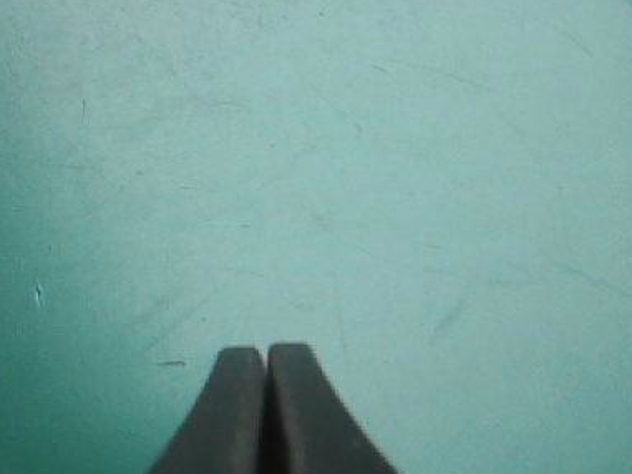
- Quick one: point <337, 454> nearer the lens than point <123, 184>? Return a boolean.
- true
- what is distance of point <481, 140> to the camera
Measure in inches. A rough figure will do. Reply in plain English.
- Close to 12 inches.
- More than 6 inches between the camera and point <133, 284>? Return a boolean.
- true
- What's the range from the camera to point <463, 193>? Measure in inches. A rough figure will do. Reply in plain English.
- It's about 12 inches away.
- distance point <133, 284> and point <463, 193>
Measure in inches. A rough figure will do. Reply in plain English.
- Estimated: 5 inches.
